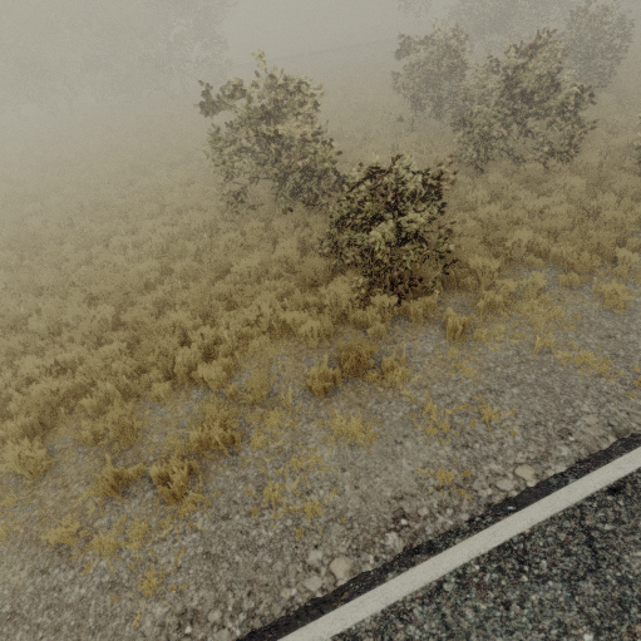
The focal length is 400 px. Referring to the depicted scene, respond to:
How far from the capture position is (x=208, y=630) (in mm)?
3887

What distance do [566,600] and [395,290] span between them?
4.43m

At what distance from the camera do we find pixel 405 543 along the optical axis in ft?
14.3

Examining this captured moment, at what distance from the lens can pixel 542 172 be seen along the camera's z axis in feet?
36.6

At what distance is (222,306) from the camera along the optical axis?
798 cm

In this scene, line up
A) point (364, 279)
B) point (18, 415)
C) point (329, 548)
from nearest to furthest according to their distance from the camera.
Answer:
point (329, 548)
point (18, 415)
point (364, 279)

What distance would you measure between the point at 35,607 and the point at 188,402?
2.76 m

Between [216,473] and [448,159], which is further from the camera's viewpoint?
[448,159]

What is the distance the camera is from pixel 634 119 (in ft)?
45.0

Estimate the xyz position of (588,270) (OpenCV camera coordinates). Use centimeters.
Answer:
(483, -94, 764)

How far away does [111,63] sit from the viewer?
24.9 metres

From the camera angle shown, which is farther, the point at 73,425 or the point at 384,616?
the point at 73,425

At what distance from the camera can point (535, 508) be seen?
14.6 feet

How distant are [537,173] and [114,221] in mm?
11764

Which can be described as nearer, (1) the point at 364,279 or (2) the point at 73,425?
(2) the point at 73,425

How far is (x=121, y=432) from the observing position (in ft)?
18.5

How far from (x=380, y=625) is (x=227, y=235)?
25.7 feet

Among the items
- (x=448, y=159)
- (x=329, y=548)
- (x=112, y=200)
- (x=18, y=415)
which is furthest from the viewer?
(x=112, y=200)

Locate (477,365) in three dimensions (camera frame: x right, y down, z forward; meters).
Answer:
(2.30, 0.64, 6.23)

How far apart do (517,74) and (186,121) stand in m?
18.4

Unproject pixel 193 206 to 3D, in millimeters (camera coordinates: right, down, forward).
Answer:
(-3965, -3576, 12002)

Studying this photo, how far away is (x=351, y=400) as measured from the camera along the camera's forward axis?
5.87 m
